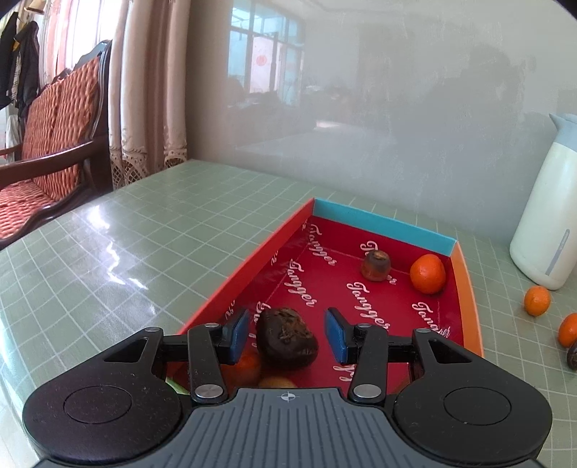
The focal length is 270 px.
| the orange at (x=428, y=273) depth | 0.24 m |
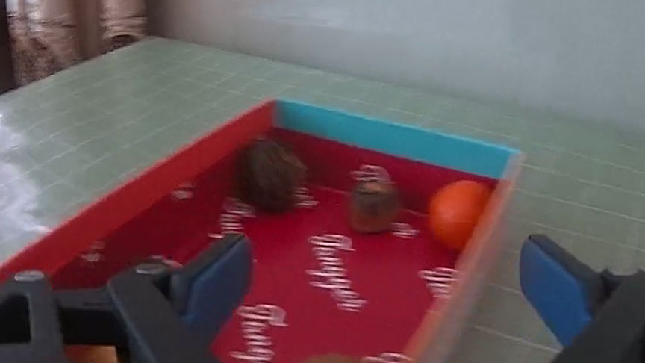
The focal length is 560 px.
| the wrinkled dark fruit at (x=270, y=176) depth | 0.33 m |
